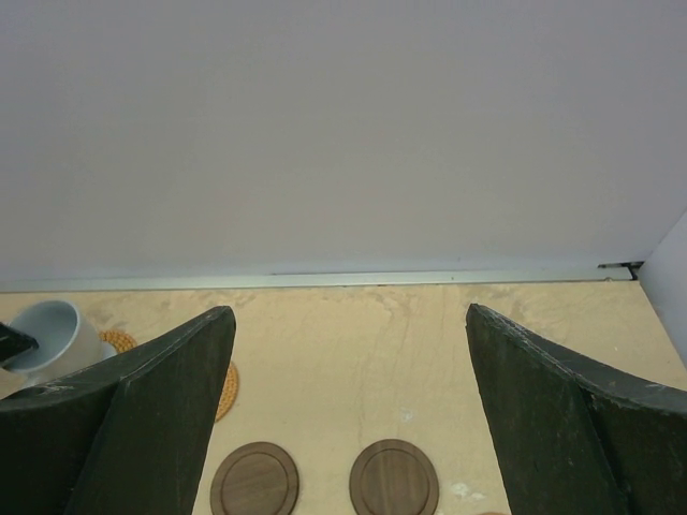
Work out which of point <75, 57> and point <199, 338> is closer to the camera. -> Point <199, 338>
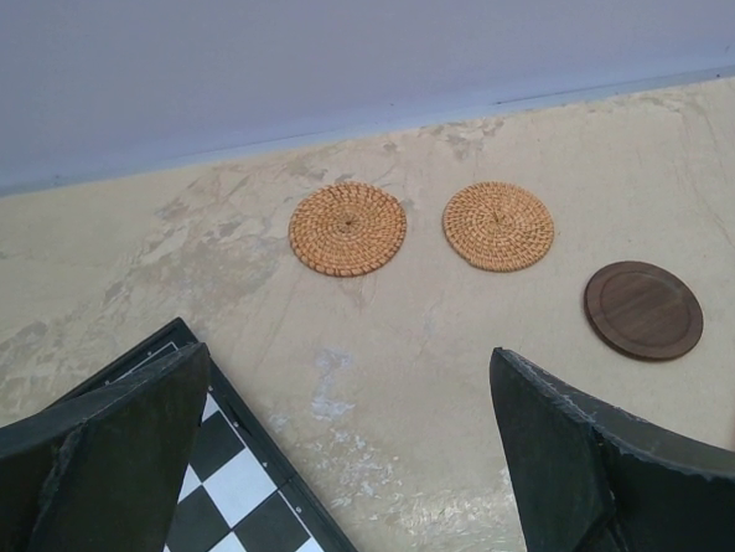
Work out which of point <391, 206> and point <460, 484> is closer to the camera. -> Point <460, 484>
